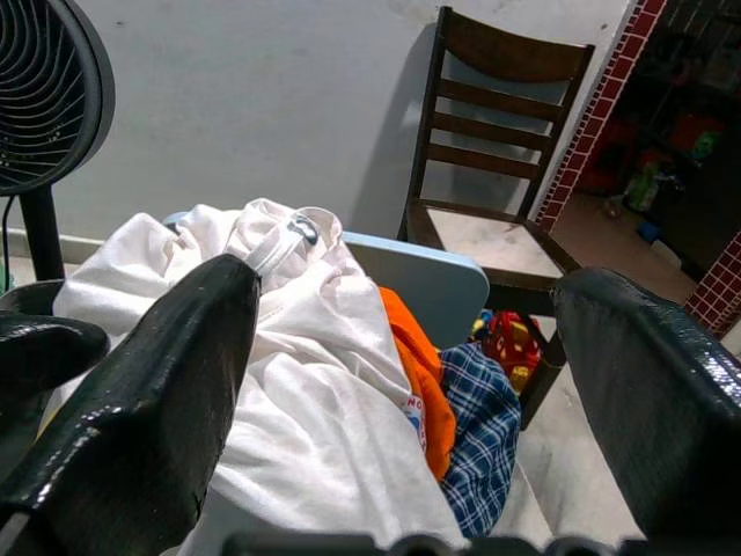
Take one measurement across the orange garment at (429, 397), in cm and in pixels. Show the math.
Real span ≈ 14.7 cm
Edge pixels: (404, 305), (448, 466)
Span in the image = √((448 - 404)² + (466 - 305)²) = 167 px
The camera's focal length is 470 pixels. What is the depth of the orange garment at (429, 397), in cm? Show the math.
Depth = focal length × real span / span in the image = 470 × 14.7 / 167 = 41.4 cm
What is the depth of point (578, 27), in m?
1.13
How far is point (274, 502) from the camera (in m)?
0.20
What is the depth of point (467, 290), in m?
0.54
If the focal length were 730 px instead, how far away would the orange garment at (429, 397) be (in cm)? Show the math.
Depth = focal length × real span / span in the image = 730 × 14.7 / 167 = 64.3 cm
